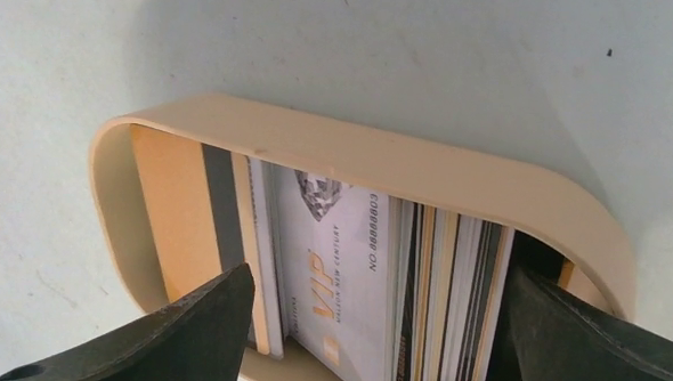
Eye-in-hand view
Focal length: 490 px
> The surface at (x=307, y=362) from the surface at (x=449, y=315), distance (mm)?
around 70 mm
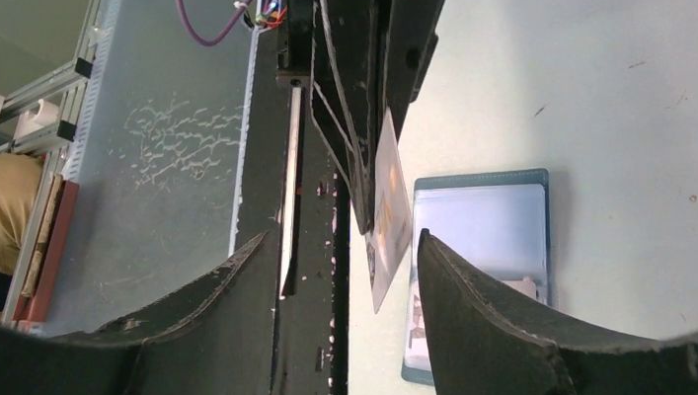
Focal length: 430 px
> The surface at (x=248, y=106) from the surface at (x=13, y=197), distance (mm)?
around 487 mm
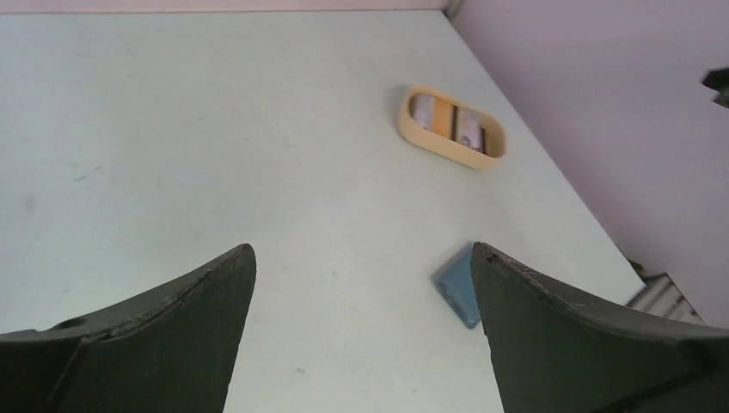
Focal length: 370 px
> The surface at (x=88, y=184) from the surface at (x=473, y=181), distance (mm)?
around 524 mm
